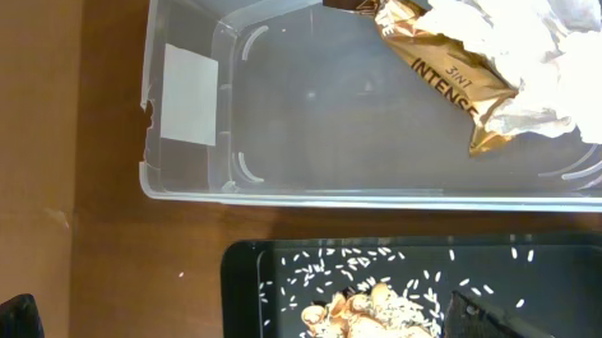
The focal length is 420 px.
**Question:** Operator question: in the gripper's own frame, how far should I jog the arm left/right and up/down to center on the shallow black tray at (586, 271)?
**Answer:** right by 7.6 in, down by 3.2 in

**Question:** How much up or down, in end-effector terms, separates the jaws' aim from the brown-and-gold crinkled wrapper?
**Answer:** up by 0.6 in

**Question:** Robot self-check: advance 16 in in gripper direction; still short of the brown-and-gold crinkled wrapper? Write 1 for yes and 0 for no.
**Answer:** 0

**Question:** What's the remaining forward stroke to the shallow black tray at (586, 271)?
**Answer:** 4.4 in

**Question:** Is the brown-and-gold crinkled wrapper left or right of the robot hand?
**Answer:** right

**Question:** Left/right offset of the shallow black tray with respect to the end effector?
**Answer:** right by 7.6 in

